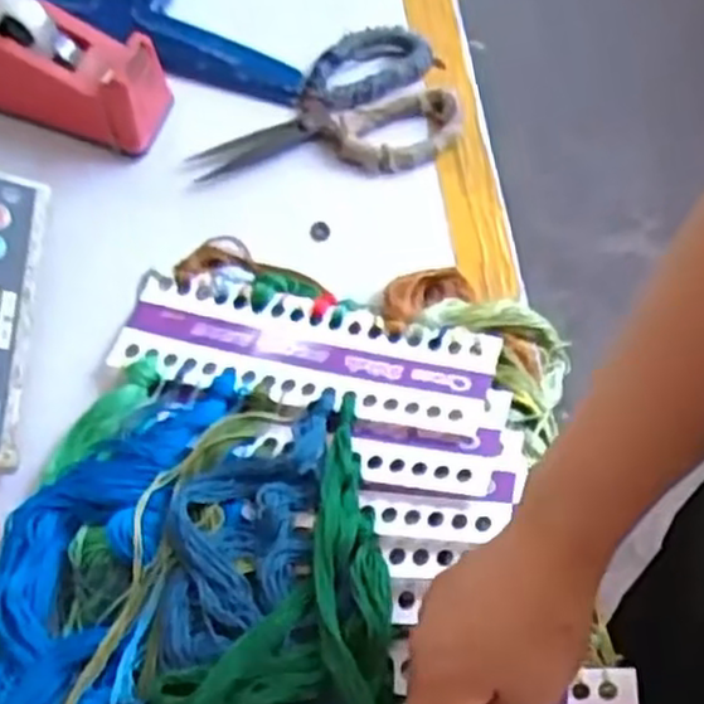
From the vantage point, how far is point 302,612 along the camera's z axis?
0.479 m

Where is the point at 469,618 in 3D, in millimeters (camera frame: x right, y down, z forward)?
(53, 120, 401)

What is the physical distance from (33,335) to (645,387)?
1.286 ft

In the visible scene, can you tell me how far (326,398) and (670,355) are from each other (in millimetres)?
256

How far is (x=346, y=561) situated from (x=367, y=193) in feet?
0.976

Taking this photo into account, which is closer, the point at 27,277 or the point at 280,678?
the point at 280,678

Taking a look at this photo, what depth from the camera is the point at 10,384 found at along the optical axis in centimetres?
57.0

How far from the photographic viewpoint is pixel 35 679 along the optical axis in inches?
19.06

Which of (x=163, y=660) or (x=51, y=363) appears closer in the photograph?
(x=163, y=660)

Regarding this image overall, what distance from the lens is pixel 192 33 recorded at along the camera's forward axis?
27.69 inches

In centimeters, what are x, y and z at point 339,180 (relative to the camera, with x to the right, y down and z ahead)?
(-0.9, -12.4, 68.0)

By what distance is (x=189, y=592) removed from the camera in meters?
0.490

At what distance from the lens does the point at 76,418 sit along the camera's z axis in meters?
0.589

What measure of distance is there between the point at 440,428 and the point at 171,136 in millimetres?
350

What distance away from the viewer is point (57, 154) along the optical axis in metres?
0.683

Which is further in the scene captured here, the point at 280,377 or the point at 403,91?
the point at 403,91

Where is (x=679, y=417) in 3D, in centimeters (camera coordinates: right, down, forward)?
(13.0, 2.6, 36.1)

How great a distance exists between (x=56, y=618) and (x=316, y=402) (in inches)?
7.74

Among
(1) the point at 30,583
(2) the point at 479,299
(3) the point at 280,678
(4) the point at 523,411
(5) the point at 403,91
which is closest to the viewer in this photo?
(3) the point at 280,678

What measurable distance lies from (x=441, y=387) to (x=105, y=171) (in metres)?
0.290

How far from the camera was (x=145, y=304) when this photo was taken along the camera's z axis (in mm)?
628

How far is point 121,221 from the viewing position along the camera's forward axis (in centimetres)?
64.8

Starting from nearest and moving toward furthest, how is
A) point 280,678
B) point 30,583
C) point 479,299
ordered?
point 280,678
point 30,583
point 479,299
